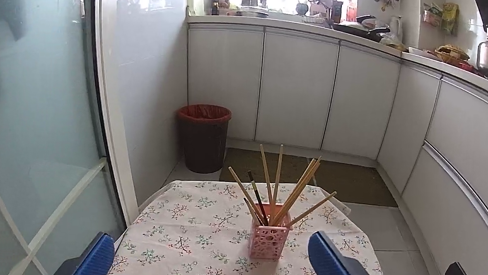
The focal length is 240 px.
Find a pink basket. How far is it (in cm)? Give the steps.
Position in the image: (267, 240)
Endpoints: (249, 236), (287, 236)
Size in pixels = 287 - 249 = 38 px
Actual size ~ 7.4 cm
Depth = focal length * actual size / size in pixels = 240 * 7.4 / 38 = 46.7 cm
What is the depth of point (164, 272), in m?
0.446
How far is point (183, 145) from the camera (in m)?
1.235
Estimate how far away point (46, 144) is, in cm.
29.2
